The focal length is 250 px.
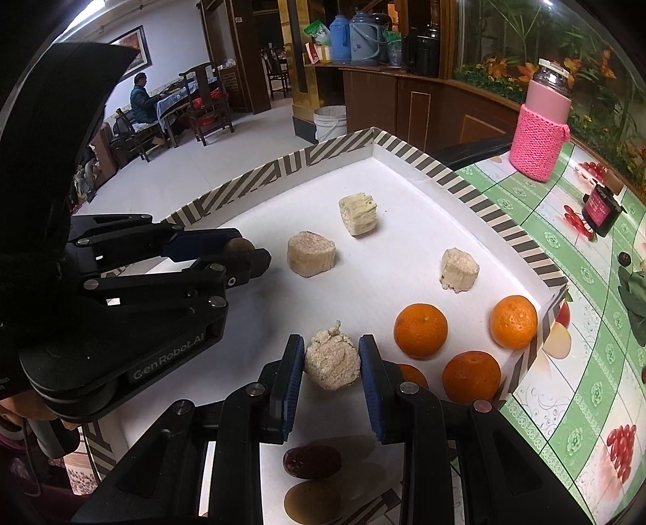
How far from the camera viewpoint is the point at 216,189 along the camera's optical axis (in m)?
0.17

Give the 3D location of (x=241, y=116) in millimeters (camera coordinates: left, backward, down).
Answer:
(1254, -2833, -2294)

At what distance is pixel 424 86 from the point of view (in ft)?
2.93

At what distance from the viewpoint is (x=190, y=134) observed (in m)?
2.73

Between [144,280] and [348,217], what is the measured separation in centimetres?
13.3

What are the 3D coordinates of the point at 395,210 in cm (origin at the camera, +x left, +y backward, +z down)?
(-5.4, -19.6, -5.6)

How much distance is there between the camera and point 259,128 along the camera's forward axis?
2.37m

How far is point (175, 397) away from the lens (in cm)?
12.3

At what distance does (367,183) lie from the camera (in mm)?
214

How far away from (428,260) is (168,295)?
0.16 metres

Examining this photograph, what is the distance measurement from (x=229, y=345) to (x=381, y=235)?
0.431 feet

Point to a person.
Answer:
(142,99)

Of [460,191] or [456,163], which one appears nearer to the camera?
[460,191]

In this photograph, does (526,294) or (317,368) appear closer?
(317,368)

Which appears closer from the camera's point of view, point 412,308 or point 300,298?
point 412,308

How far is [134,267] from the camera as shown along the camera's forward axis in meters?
0.16

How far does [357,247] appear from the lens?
177mm

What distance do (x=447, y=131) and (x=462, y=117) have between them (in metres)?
0.14
